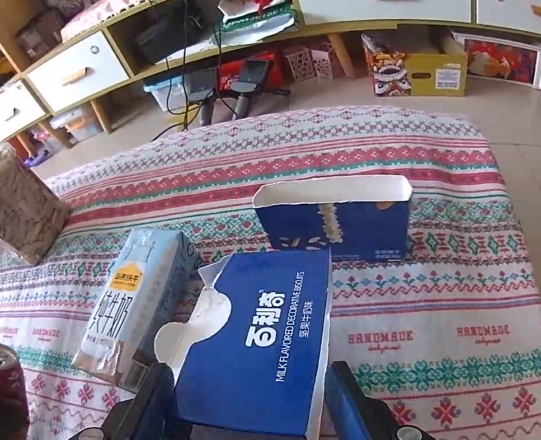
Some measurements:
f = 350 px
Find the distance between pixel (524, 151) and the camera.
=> 0.67 m.
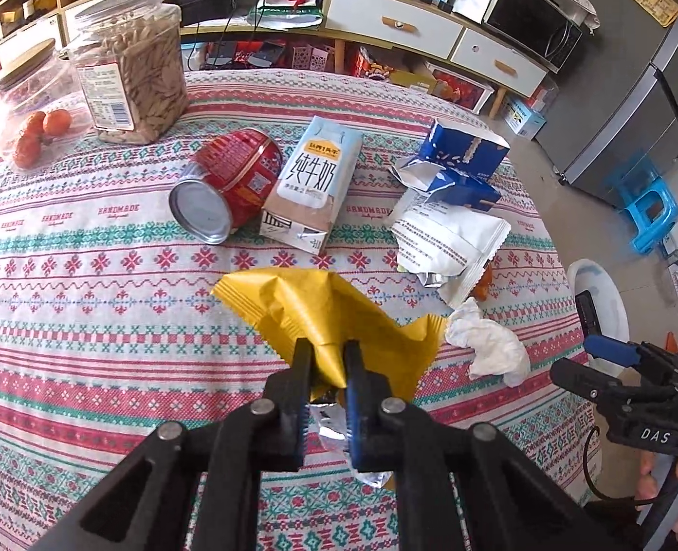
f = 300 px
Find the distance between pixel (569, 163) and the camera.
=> 1.01 m.
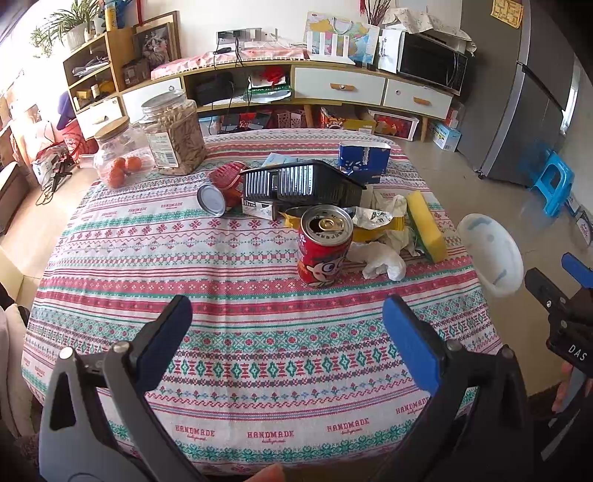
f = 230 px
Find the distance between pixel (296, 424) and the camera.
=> 0.15 m.
